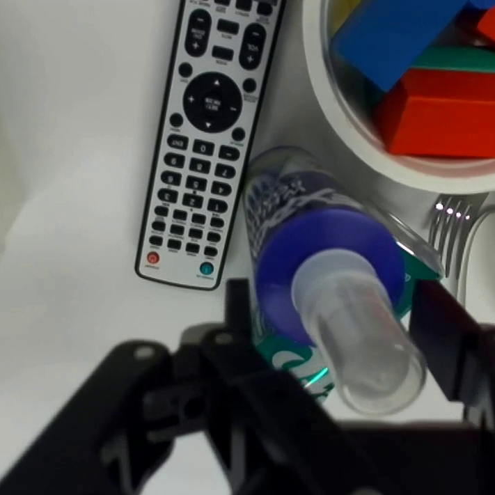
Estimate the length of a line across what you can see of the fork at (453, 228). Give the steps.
Actual size ≈ 2.6 cm
Endpoints: (431, 220), (469, 235)
Apparent size = √((469 - 431)² + (235 - 220)²) = 41 px
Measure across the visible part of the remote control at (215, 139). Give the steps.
Actual size ≈ 4.9 cm
Endpoints: (158, 129), (250, 146)
Apparent size = √((250 - 158)² + (146 - 129)²) = 94 px
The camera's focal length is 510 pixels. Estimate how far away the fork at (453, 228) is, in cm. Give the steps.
Depth = focal length × actual size / apparent size = 510 × 2.6 / 41 = 32.3 cm
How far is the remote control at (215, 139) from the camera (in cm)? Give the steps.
Depth = focal length × actual size / apparent size = 510 × 4.9 / 94 = 26.6 cm
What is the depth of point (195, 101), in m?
0.263
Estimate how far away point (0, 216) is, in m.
0.294
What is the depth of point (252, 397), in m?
0.094
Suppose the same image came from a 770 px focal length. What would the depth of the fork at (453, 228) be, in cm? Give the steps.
Depth = focal length × actual size / apparent size = 770 × 2.6 / 41 = 48.8 cm
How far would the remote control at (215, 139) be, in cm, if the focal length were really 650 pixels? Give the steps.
Depth = focal length × actual size / apparent size = 650 × 4.9 / 94 = 33.9 cm
